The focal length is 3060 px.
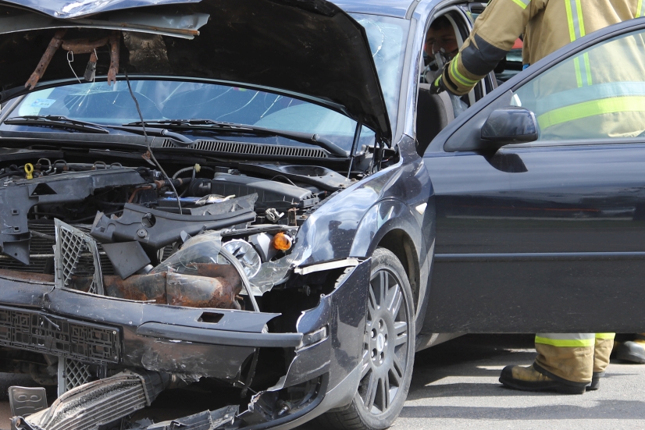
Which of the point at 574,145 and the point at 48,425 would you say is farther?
the point at 574,145

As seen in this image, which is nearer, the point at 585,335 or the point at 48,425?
the point at 48,425

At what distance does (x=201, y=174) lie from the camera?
1086cm

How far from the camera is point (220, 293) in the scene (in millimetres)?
9602

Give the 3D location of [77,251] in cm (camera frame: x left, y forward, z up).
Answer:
(80, 1003, -12)

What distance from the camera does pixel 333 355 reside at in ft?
32.0

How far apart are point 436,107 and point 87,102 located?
1.39 metres

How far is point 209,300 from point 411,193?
56.7 inches

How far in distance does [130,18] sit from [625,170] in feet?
7.00

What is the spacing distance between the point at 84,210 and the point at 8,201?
31 cm

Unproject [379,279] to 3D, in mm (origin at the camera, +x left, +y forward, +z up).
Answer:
(-191, 10376, -219)

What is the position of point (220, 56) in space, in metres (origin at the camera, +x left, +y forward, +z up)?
(0.37, 11.25, 0.58)

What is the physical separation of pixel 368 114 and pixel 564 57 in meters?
0.97

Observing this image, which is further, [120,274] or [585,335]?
[585,335]

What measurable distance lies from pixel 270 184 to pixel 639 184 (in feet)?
4.90

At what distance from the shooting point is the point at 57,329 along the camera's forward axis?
972 centimetres

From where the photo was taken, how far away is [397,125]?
1115 centimetres

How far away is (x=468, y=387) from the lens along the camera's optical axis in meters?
12.3

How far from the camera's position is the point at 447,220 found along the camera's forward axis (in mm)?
11132

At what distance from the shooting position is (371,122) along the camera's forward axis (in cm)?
1099

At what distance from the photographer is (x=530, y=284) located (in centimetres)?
1115
